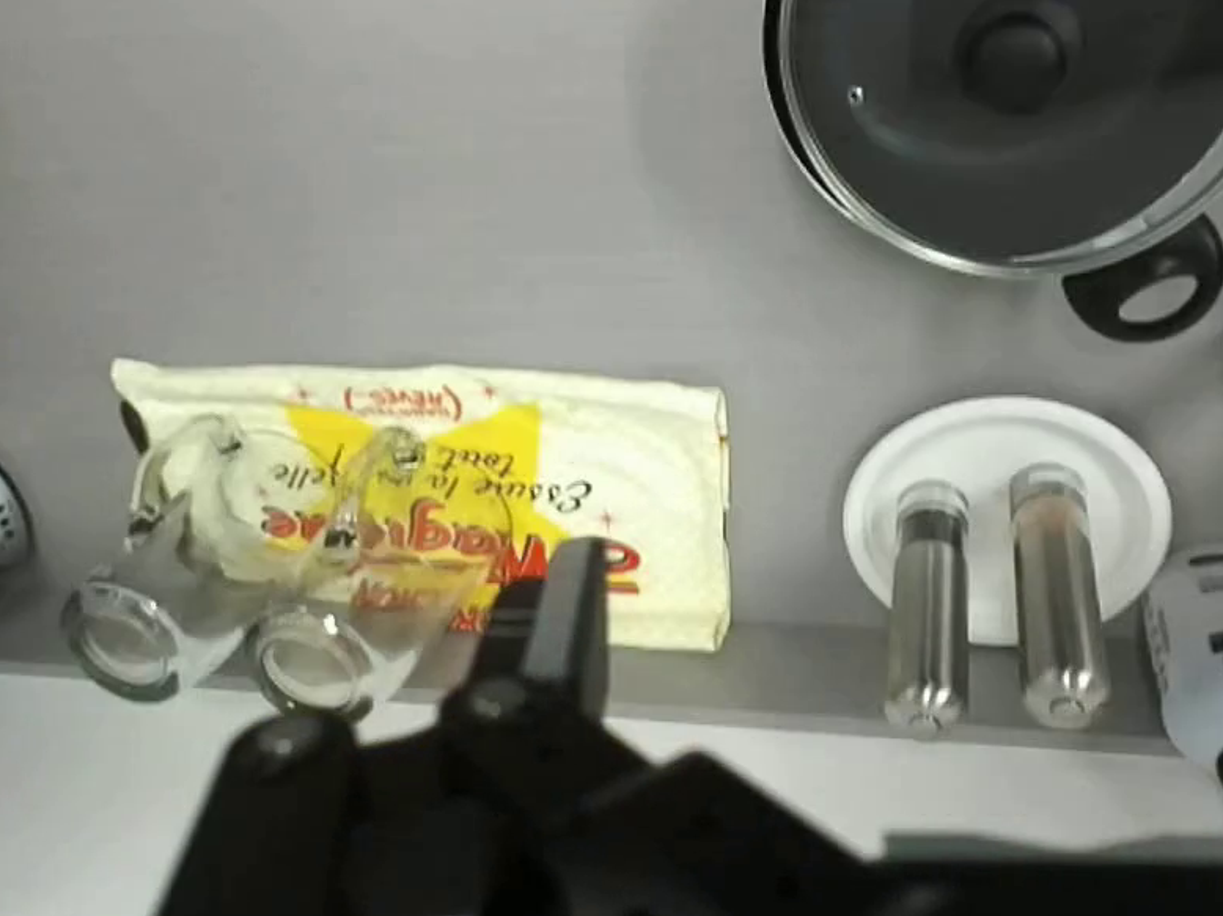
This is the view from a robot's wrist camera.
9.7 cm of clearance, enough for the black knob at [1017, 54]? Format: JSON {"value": true}
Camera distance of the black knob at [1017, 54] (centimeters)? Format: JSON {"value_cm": 53.3}
